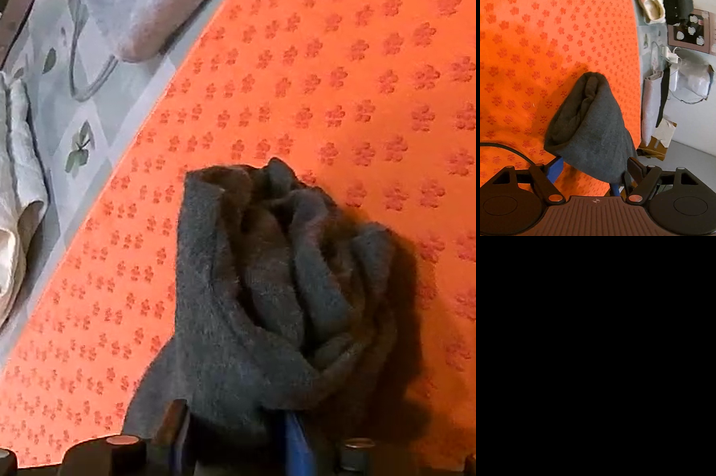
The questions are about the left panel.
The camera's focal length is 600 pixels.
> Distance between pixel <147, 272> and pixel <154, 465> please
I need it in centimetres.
29.0
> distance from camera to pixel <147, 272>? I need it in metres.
0.383
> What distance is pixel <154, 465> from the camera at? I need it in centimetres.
9.7
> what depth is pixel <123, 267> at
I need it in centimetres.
41.2
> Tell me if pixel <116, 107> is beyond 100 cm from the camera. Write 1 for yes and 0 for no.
0
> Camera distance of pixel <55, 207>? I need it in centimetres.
54.5
